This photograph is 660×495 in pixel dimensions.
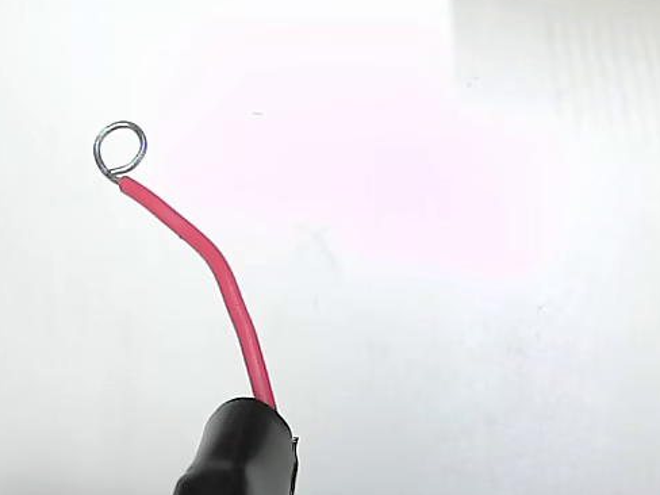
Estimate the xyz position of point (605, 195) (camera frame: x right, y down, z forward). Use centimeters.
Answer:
(8.1, -1.5, 26.5)

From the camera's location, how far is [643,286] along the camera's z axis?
0.25 meters

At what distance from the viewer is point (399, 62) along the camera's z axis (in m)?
0.28

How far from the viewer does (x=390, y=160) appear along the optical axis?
26.8cm

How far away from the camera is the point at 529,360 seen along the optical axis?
9.62 inches

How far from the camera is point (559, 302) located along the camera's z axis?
251 millimetres

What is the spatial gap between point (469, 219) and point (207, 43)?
9.8cm

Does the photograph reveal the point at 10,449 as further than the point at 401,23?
No

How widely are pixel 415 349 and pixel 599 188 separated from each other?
75 mm

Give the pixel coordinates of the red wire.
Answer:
[217, 276]

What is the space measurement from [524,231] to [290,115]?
0.08 metres

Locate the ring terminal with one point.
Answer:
[119,149]

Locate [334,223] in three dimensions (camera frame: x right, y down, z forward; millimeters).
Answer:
(1, -7, 259)

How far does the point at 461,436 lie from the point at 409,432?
0.045 feet

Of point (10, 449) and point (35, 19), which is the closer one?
point (10, 449)

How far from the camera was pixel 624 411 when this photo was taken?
23.9 centimetres

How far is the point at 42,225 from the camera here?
25.7 centimetres

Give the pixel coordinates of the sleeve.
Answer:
[230, 479]

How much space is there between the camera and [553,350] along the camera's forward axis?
0.25m
